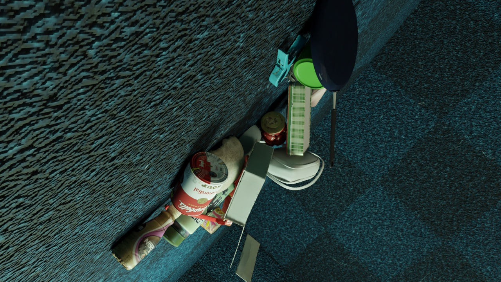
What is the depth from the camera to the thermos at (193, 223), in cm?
98.6
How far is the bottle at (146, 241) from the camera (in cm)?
79.6
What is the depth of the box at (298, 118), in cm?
101.8
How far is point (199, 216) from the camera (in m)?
0.93
